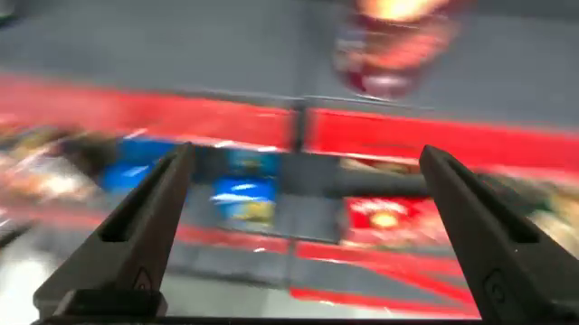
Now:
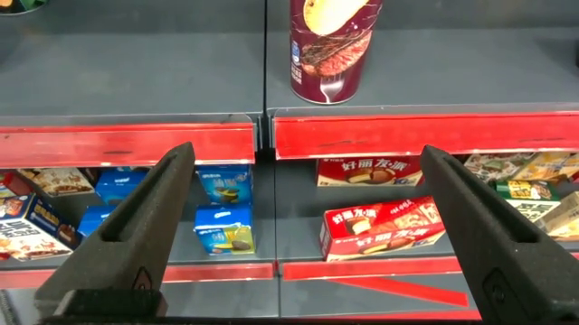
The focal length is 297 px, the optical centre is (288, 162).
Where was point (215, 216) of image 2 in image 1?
[234, 188]
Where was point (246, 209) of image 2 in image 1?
[266, 184]
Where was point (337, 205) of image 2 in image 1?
[362, 191]
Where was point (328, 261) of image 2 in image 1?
[343, 246]
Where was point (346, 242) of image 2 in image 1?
[365, 232]
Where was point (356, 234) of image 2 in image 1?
[378, 227]
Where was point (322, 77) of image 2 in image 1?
[376, 68]
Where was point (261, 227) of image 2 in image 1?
[279, 201]
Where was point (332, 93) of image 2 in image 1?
[385, 86]
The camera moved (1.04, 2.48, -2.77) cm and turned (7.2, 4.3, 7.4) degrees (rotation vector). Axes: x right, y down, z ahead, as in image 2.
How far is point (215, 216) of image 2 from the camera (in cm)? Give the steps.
In image 1: (234, 188)
Lens distortion: small
Corrected for the turn = (234, 188) rotated by (-7.2, -4.3, -7.4) degrees = (216, 235)
Shift in y = 235 - 216 = 19 px
Pixels from centre = 235 - 162 = 73 px
Depth = (focal length * move down - pixels from centre * move ahead) / shift = (297 * 2.48 - 73 * (-2.77)) / 19 = (736.56 - (-202.21)) / 19 = 938.77 / 19 = 49.4 cm
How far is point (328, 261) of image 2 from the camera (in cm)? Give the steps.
In image 1: (343, 246)
Lens distortion: small
Corrected for the turn = (343, 246) rotated by (-7.2, -4.3, -7.4) degrees = (335, 280)
Shift in y = 280 - 261 = 19 px
Pixels from centre = 280 - 162 = 118 px
Depth = (focal length * move down - pixels from centre * move ahead) / shift = (297 * 2.48 - 118 * (-2.77)) / 19 = (736.56 - (-326.86)) / 19 = 1063.42 / 19 = 56.0 cm
